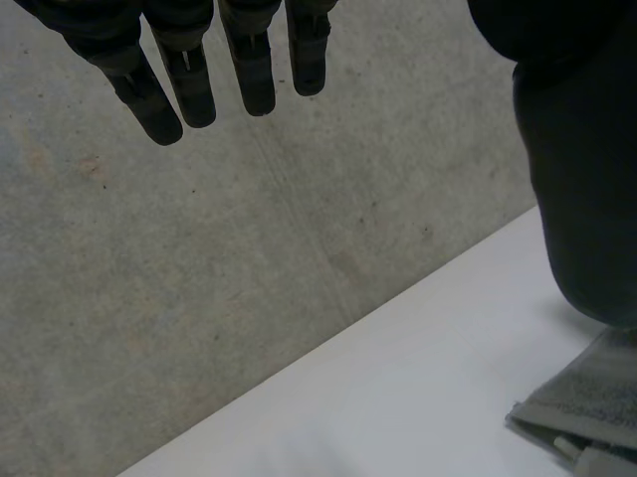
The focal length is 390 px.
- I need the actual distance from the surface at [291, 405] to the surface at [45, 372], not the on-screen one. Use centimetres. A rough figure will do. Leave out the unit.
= 34
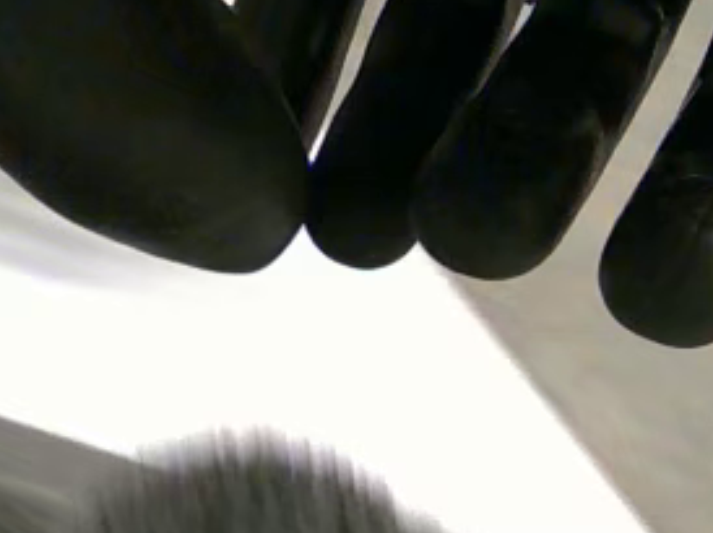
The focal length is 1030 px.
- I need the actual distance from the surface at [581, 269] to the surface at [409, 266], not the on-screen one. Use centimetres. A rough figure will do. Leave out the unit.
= 12
